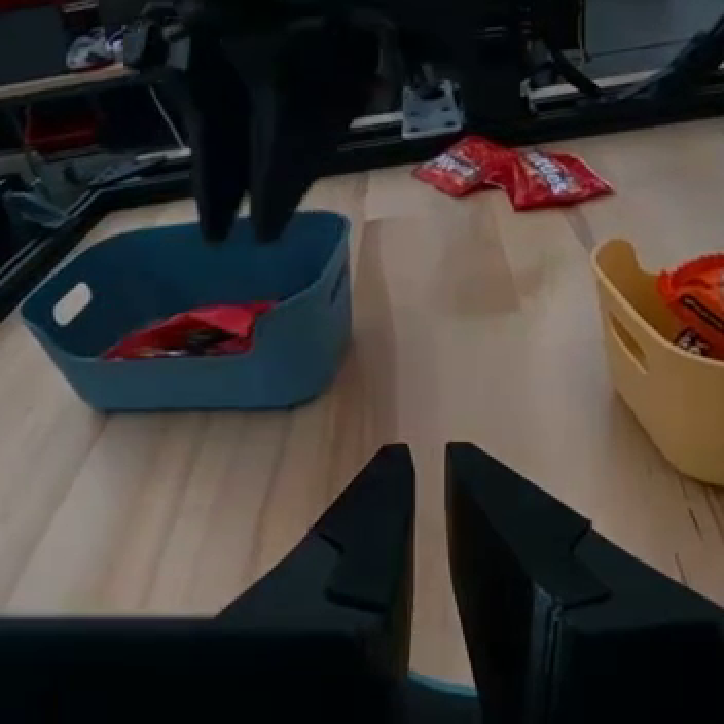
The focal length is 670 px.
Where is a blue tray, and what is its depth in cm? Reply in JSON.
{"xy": [151, 272], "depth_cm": 38.1}
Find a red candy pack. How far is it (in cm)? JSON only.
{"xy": [548, 179], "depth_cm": 46.1}
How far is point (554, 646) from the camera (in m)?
0.059
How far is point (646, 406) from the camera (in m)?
0.232
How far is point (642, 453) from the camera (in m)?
0.249
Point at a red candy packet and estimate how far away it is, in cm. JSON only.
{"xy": [210, 332], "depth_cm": 31.8}
